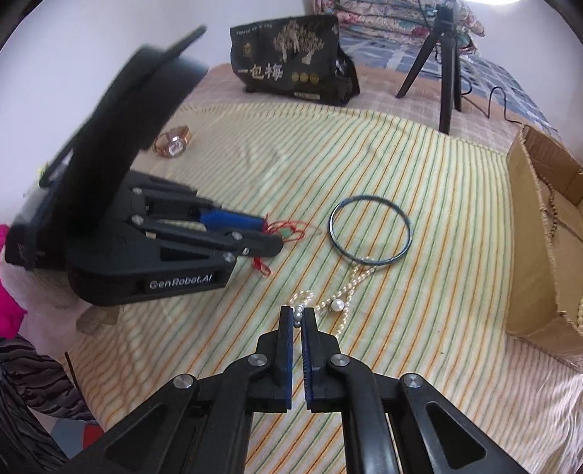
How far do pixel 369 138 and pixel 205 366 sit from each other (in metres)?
0.280

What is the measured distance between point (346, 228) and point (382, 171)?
8.2cm

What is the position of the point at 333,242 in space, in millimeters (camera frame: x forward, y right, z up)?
(181, 33, -4)

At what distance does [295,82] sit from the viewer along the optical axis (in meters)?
0.318

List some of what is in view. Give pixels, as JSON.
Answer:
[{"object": "pearl necklace", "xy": [338, 304]}, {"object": "blue bangle", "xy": [369, 229]}]

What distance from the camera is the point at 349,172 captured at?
22.5 centimetres

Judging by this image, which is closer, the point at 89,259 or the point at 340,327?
the point at 89,259

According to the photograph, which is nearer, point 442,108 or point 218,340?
point 218,340

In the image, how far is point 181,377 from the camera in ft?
0.201

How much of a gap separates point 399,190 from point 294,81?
25.3cm

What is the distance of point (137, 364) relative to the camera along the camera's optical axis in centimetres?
14.9

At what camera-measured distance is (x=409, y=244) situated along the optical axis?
0.555ft

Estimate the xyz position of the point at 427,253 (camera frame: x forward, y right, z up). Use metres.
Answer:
(0.164, 0.106, -0.012)

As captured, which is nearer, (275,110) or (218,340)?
(218,340)

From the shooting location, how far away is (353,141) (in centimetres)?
25.4

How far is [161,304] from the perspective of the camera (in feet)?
0.589

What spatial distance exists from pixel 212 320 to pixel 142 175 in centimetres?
12.1

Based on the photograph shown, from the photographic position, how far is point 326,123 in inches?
11.07
